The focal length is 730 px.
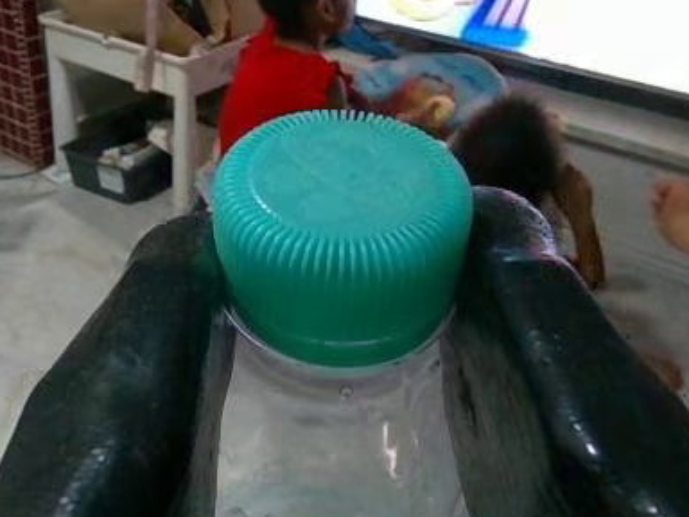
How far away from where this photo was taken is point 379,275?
0.240ft

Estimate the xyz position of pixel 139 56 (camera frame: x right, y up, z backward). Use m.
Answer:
(-0.417, 0.406, -1.392)

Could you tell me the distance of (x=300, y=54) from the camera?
3.697ft

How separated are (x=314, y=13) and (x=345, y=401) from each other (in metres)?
1.109

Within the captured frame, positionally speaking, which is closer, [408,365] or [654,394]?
[654,394]

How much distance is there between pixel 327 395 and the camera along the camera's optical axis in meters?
0.088

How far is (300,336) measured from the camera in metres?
0.080

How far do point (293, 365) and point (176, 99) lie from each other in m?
1.407

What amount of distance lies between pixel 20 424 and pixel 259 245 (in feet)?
0.092

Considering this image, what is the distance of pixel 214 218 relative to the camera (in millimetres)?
83

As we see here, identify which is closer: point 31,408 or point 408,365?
point 31,408

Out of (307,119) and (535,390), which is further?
(307,119)

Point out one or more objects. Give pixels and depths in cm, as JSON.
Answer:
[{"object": "teal cap", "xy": [341, 234], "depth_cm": 7.4}]

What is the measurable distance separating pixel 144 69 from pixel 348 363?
4.655 feet

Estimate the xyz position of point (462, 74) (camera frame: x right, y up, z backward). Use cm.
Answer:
(23.1, 36.9, -144.2)

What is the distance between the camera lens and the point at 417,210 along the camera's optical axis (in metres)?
0.078

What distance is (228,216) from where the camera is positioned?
0.079 meters

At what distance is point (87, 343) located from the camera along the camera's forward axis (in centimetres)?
6.7
